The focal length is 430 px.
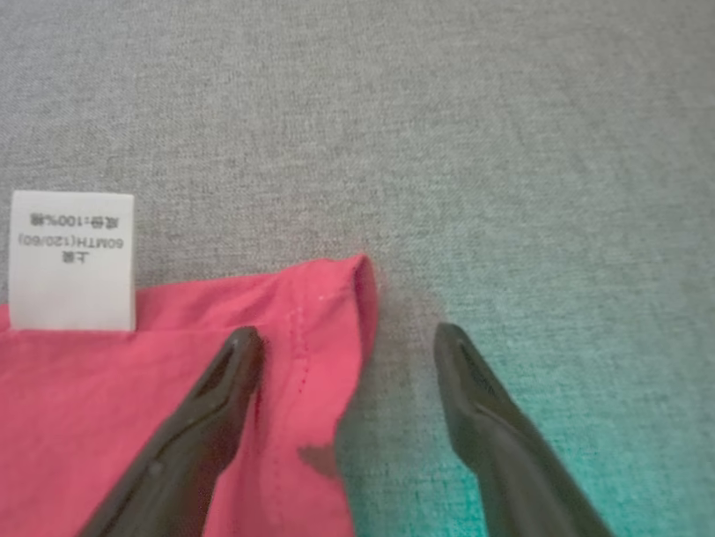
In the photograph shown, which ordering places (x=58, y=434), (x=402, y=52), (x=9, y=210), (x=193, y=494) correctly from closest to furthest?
(x=193, y=494) → (x=58, y=434) → (x=9, y=210) → (x=402, y=52)

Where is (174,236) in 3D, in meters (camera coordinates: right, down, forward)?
(-0.049, -0.008, 0.115)

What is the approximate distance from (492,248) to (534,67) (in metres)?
0.07

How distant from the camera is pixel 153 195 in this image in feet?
0.40

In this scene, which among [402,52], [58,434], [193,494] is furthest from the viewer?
[402,52]

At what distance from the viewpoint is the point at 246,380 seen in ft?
0.29

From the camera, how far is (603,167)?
122 mm

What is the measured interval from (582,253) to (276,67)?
107mm

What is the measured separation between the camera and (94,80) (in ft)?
0.47

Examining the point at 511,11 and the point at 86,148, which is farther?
the point at 511,11

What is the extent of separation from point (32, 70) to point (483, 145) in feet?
0.50

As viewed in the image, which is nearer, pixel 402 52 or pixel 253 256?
pixel 253 256

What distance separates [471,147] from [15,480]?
138 millimetres

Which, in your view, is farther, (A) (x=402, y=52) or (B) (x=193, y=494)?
(A) (x=402, y=52)

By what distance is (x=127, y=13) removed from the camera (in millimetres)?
160

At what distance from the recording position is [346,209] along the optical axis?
0.12 meters

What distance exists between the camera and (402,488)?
89 millimetres

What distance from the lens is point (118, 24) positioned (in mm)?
157

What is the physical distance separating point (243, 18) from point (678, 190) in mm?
146

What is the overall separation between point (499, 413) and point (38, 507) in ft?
0.32

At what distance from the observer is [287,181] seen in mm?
122

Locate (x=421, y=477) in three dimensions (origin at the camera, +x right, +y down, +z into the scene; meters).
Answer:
(0.014, 0.045, 0.090)

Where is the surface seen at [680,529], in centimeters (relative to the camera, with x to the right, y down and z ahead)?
(6.7, 5.4, 8.6)
